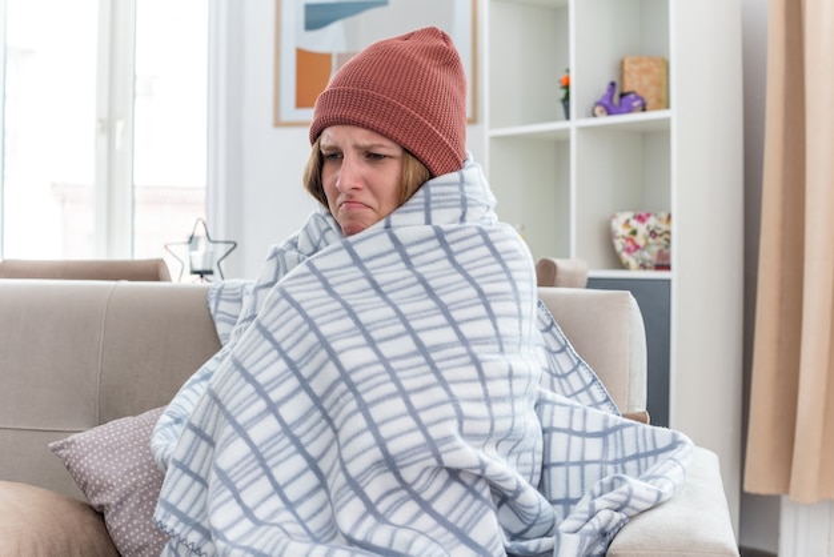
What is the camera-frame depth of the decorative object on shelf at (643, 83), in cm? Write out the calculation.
Edges: (647, 56), (647, 110)
Actual size across the view ≈ 17.5 cm
Size in pixels = 110 − 56 = 54 px
Focal length ≈ 1110 px
Depth = focal length × actual size ÷ size in pixels = 1110 × 17.5 ÷ 54 = 359.7 cm
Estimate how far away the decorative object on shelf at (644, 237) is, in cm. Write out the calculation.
Edges: (612, 241), (671, 241)
Actual size across the view ≈ 18.5 cm
Size in pixels = 671 − 612 = 59 px
Depth = focal length × actual size ÷ size in pixels = 1110 × 18.5 ÷ 59 = 348.1 cm
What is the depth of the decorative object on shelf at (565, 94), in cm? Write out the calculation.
Edges: (565, 69), (565, 119)
Actual size across the view ≈ 16.9 cm
Size in pixels = 119 − 69 = 50 px
Depth = focal length × actual size ÷ size in pixels = 1110 × 16.9 ÷ 50 = 375.2 cm
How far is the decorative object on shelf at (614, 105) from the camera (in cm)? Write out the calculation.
Edges: (592, 109), (646, 103)
Actual size across the view ≈ 17.4 cm
Size in pixels = √((646 − 592)² + (109 − 103)²) = 54 px
Depth = focal length × actual size ÷ size in pixels = 1110 × 17.4 ÷ 54 = 357.7 cm
